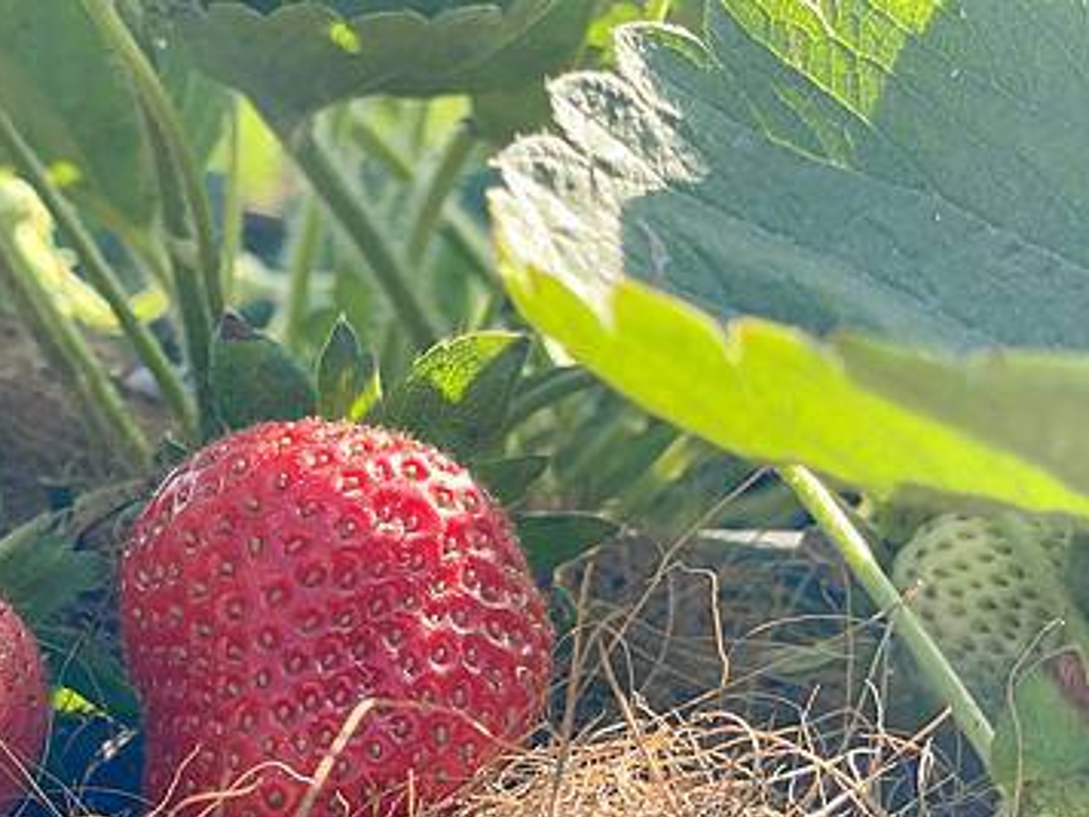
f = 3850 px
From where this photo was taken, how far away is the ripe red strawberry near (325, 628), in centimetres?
34.9
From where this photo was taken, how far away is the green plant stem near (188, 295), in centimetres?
41.0
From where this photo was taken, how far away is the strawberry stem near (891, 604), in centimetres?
35.5
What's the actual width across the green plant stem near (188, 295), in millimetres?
4
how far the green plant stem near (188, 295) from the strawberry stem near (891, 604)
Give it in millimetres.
91
